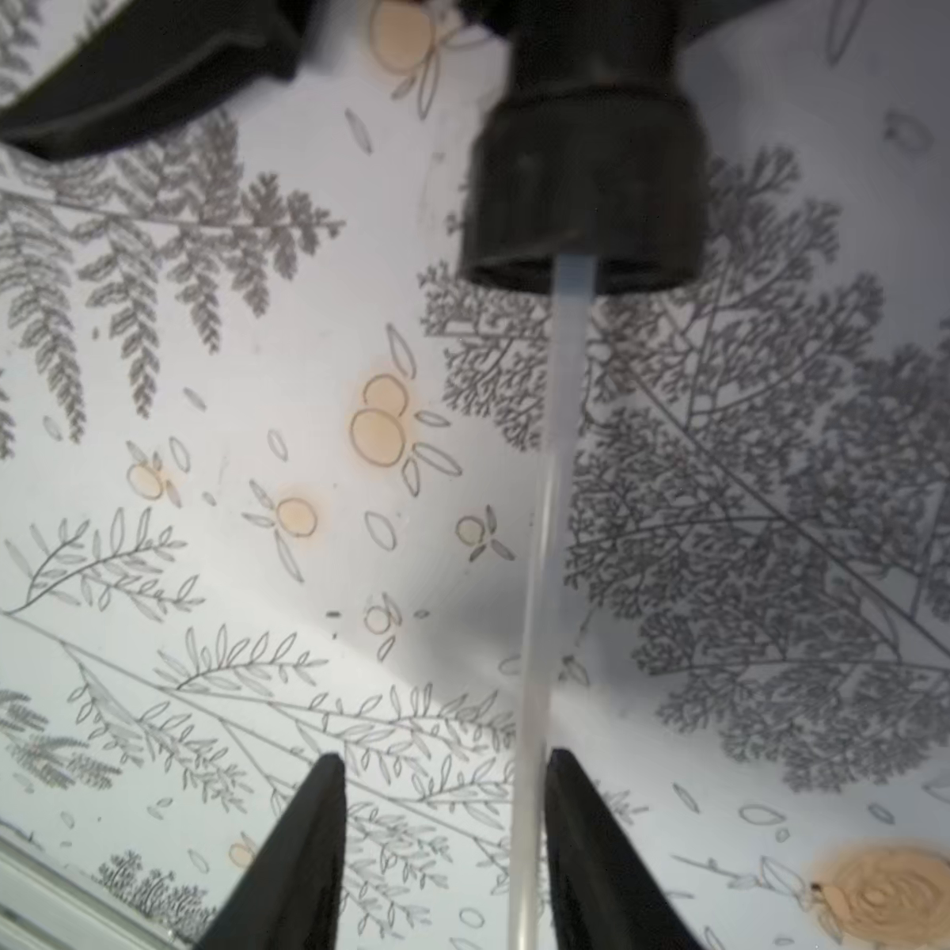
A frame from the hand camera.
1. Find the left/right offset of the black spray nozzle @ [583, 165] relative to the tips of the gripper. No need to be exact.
Best guess: 16mm to the right.
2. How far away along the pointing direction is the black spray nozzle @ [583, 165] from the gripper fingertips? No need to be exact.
Estimated 9mm.
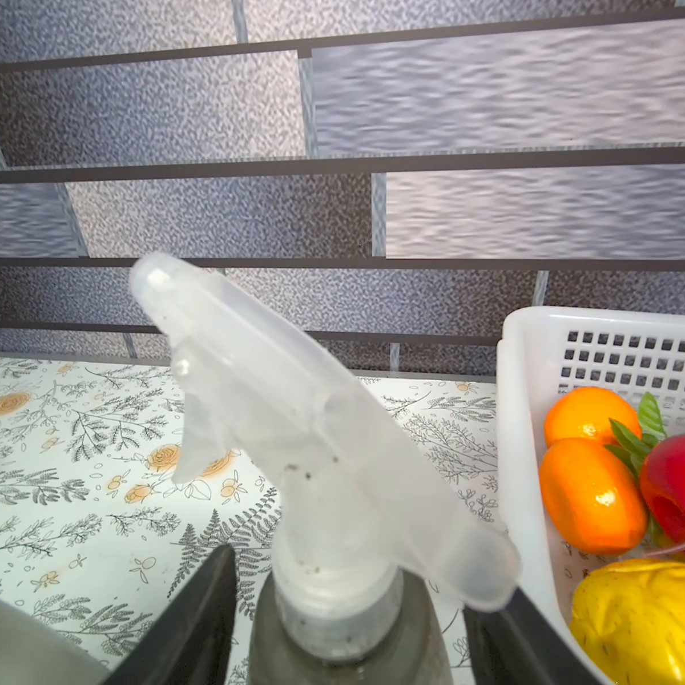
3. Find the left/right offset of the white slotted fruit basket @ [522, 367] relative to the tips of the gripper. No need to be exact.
Best guess: 110mm to the right.
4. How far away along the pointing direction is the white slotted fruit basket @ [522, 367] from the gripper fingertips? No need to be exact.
Estimated 150mm.
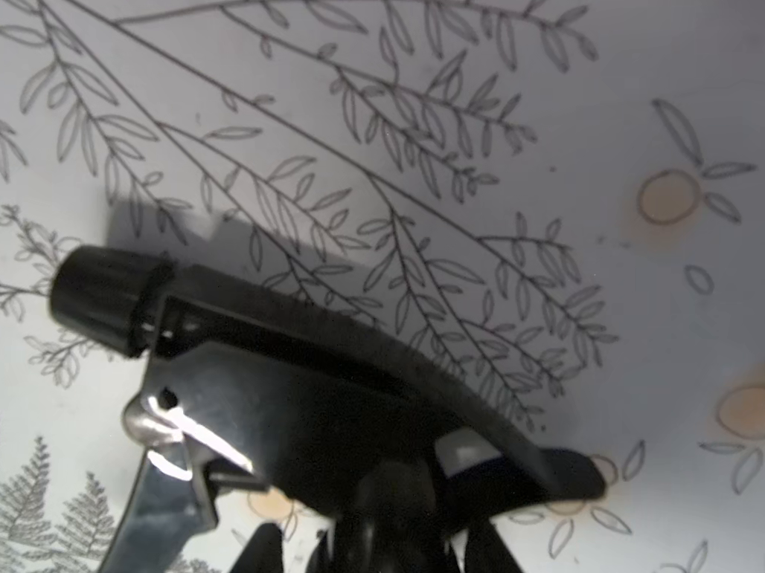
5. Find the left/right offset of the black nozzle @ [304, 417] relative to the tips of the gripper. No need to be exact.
Best guess: 11mm to the left.
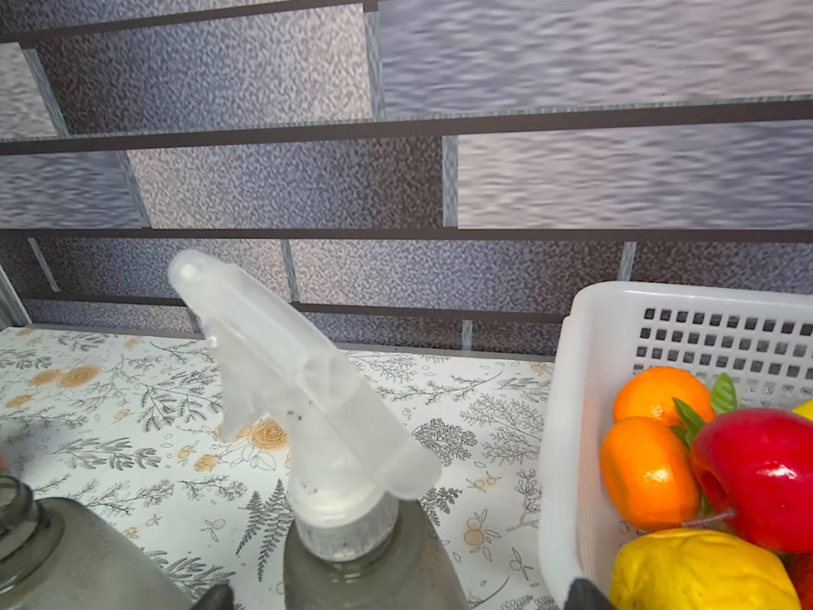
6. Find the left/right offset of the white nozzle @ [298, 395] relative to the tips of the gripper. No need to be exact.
Best guess: 25mm to the left.
